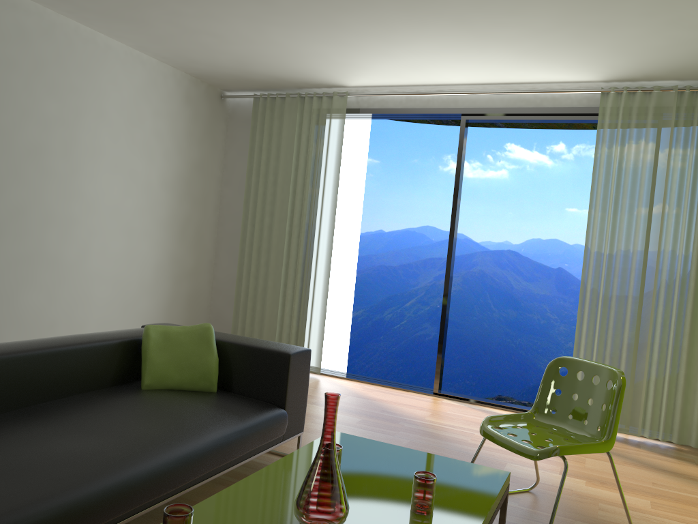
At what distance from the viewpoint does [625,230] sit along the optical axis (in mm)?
4499

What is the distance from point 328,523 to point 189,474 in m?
0.84

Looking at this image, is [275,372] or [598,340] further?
[598,340]

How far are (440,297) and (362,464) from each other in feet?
29.9

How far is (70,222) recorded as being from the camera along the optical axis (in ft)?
14.8

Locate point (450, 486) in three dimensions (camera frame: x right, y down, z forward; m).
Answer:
(0.37, 0.83, 2.24)

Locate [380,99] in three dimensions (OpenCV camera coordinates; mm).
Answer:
(281, -1464, 5468)

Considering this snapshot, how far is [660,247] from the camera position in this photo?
4.39 meters

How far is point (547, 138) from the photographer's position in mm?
10817

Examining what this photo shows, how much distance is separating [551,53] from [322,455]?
336 cm

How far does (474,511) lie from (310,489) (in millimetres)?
621

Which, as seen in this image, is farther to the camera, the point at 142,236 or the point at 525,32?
the point at 142,236

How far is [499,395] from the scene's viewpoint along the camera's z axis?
11037 millimetres

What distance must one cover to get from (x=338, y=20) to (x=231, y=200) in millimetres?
2664

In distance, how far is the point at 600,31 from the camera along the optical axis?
3.63m

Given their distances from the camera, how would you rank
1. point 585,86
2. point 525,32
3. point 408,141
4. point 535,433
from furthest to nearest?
point 408,141 → point 585,86 → point 525,32 → point 535,433

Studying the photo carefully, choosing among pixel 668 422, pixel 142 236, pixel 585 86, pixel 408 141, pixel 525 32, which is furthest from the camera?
pixel 408 141

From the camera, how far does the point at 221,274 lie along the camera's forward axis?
613cm

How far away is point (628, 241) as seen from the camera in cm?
451

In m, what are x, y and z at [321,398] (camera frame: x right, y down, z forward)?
(-0.22, 1.07, 4.76)

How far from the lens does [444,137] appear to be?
11319 mm

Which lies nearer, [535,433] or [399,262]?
[535,433]

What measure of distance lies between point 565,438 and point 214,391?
175 centimetres
